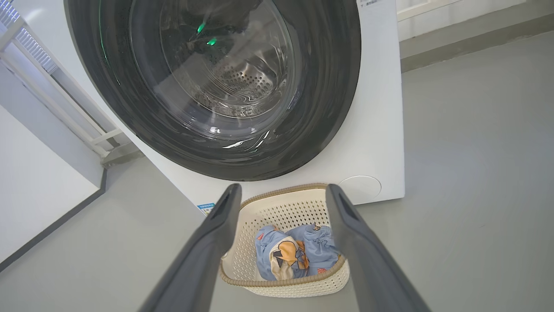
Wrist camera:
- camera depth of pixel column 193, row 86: 438 millimetres
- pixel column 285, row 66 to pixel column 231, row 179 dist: 263 millimetres
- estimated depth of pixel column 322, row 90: 328 millimetres
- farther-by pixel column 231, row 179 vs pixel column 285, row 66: 110 millimetres
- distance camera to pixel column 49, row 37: 355 millimetres
